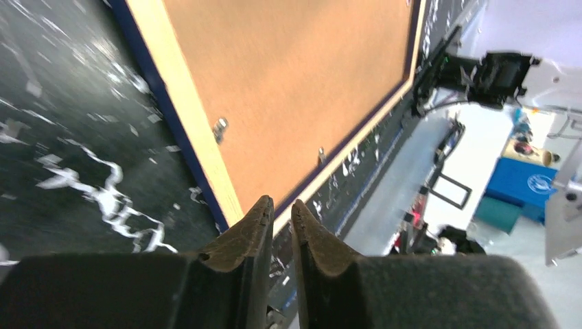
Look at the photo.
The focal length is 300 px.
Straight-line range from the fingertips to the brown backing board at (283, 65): 0.11 metres.
